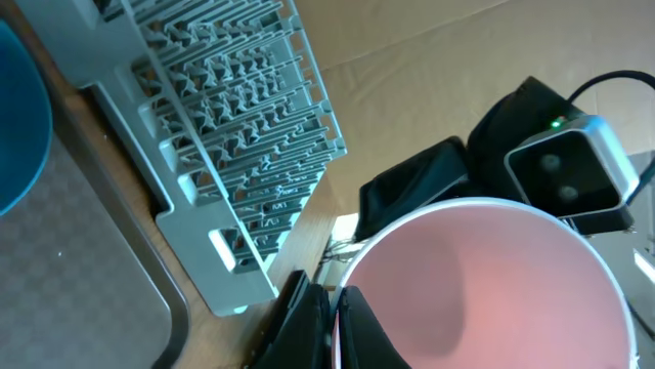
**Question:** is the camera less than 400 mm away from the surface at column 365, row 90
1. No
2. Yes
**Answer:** 1

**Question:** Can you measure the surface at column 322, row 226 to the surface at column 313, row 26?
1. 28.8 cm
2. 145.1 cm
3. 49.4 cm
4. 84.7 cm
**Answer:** 3

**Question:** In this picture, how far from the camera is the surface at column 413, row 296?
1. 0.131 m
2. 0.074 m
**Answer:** 1

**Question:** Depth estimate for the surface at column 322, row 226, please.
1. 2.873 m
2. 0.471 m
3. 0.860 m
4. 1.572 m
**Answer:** 3

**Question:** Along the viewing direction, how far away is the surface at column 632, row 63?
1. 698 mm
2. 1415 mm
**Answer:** 1

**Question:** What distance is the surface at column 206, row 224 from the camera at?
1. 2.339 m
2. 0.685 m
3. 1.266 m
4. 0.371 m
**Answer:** 4

